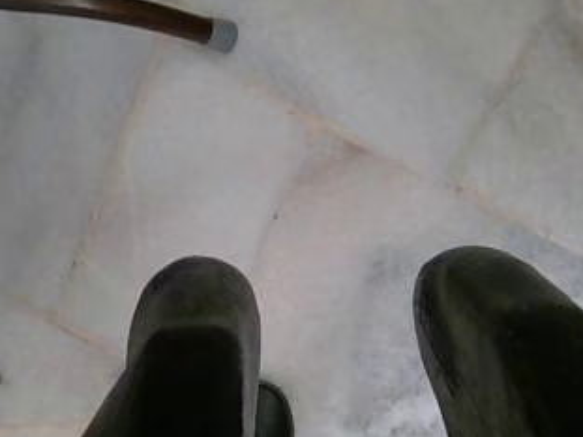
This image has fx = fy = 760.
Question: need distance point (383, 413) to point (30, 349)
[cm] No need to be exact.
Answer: I'd say 30 centimeters.

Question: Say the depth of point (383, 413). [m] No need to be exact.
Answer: Depth: 0.62 meters.

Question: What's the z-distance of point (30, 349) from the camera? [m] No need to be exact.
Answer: Point (30, 349) sits about 0.63 meters away.

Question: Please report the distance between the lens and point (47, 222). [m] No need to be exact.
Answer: Approximately 0.63 meters.

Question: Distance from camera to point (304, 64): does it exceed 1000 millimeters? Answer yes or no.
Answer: No

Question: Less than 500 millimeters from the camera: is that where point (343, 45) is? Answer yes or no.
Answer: No

